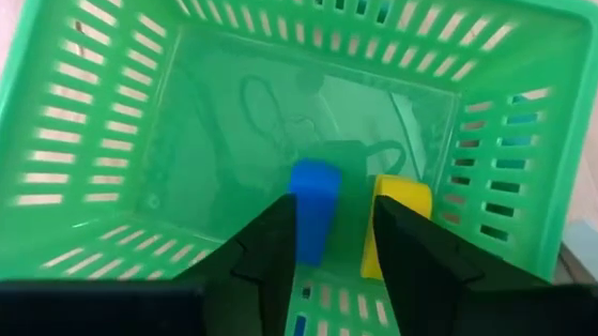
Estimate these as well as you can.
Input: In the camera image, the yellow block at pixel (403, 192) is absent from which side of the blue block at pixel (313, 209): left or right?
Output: left
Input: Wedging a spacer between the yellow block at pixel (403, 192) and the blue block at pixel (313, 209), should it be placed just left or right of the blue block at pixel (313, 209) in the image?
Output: right
